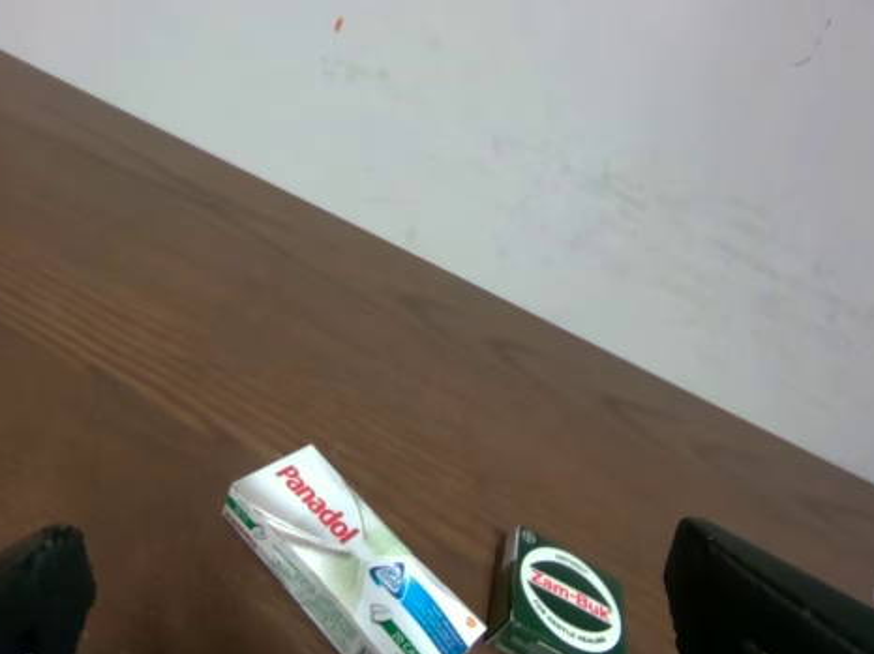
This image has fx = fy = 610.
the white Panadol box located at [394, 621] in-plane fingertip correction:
1.3cm right, 13.9cm down
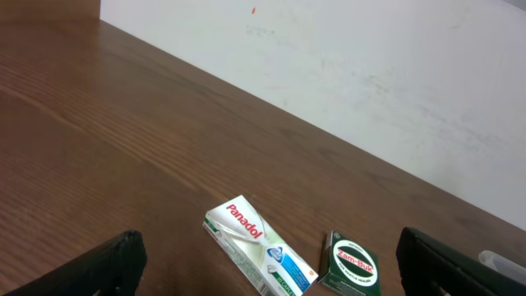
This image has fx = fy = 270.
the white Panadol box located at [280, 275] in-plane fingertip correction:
1.5cm right, 14.0cm down
